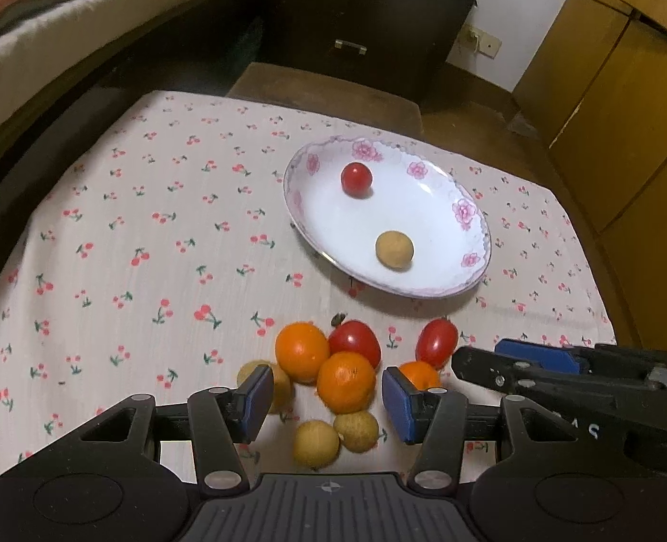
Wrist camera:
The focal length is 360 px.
Q1. distance camera point (444, 471)
A1. 6.1 centimeters

Q2. distance camera point (276, 169)
A2. 33.1 centimeters

Q3. distance camera point (485, 284)
A3. 31.4 centimeters

Q4. distance camera point (153, 111)
A4. 34.2 centimeters

Q5. distance camera point (418, 128)
A5. 48.3 centimeters

